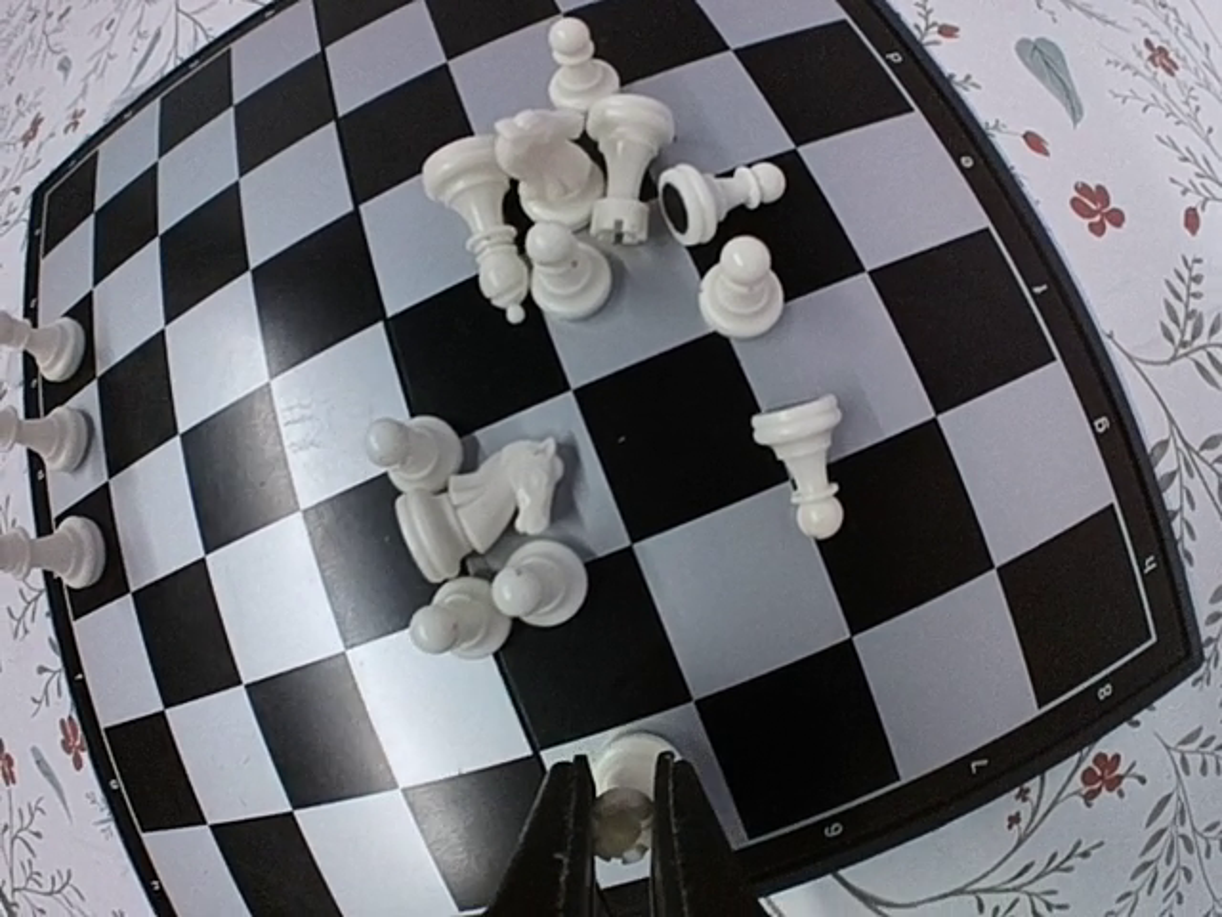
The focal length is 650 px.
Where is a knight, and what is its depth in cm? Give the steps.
Position in the image: (451, 524)
Opposite edges: (407, 545), (563, 472)
Span in pixels = √((563 - 407)² + (545 - 472)²) = 172 px
Actual span ≈ 3.1 cm
Depth = focal length × actual span / span in pixels = 650 × 3.1 / 172 = 11.7 cm
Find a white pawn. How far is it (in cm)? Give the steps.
Position in the image: (569, 277)
Opposite edges: (533, 274), (608, 264)
Span in pixels = √((608 - 533)² + (274 - 264)²) = 76 px
Actual span ≈ 1.5 cm
Depth = focal length × actual span / span in pixels = 650 × 1.5 / 76 = 12.8 cm
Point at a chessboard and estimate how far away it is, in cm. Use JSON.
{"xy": [270, 287], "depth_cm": 13.9}
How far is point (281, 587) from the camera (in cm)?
12.8
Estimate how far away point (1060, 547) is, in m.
0.107
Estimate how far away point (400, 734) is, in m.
0.121
